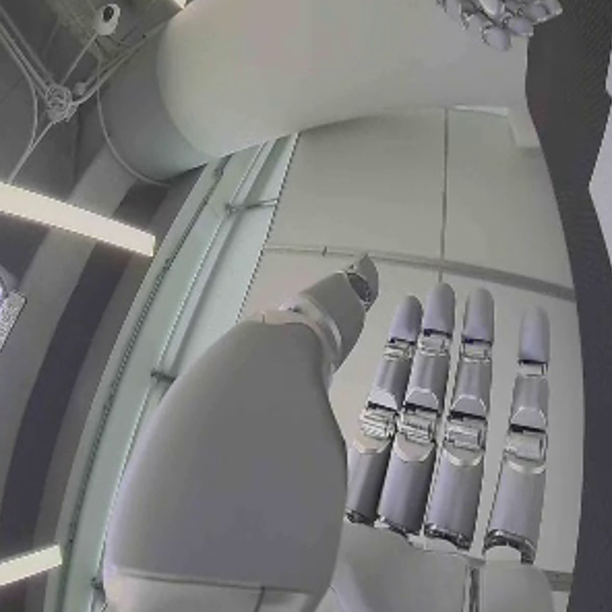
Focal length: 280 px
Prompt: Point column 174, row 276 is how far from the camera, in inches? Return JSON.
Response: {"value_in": 70.1}

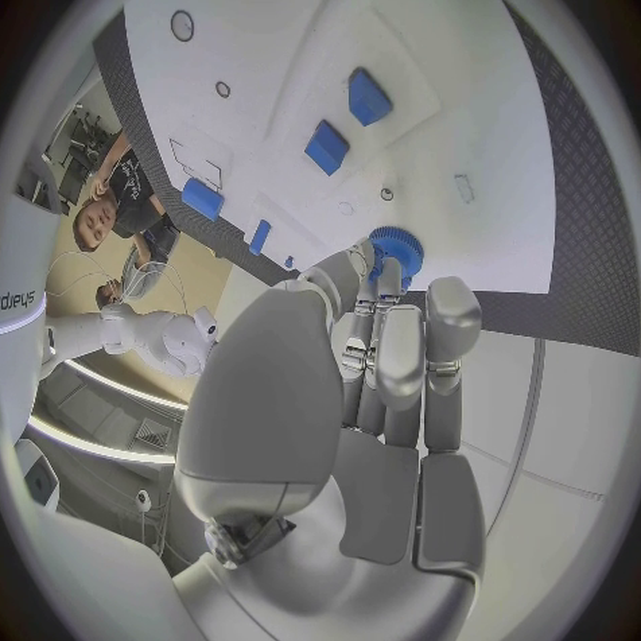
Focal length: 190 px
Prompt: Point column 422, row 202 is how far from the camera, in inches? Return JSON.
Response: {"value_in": 4.4}

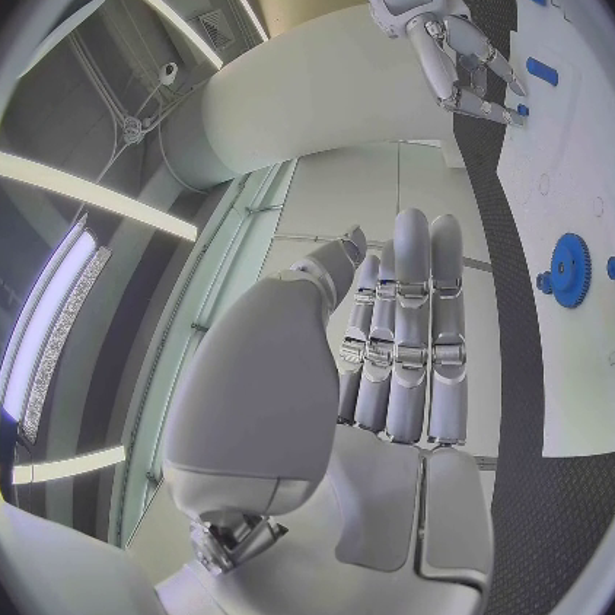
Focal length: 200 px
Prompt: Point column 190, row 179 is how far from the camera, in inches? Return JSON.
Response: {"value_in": 62.1}

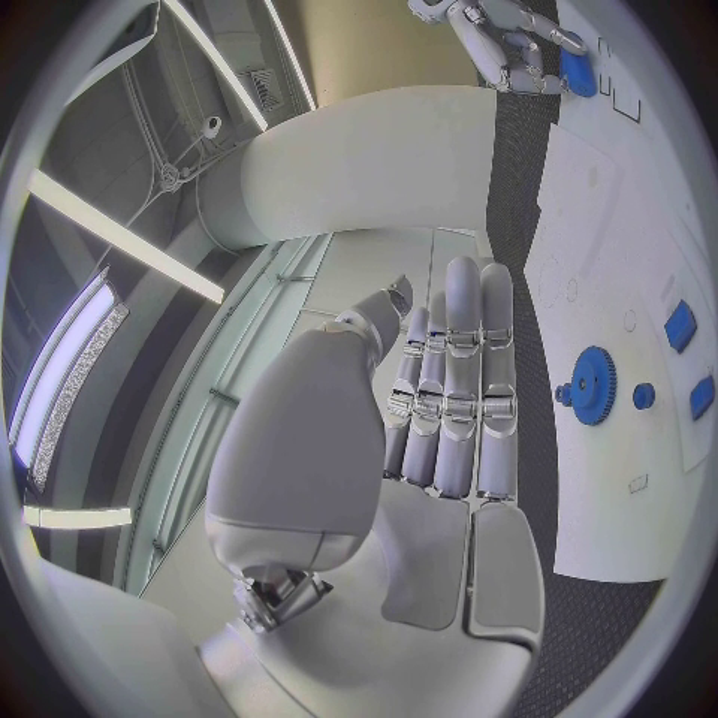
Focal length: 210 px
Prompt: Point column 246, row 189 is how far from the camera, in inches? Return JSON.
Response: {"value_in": 44.0}

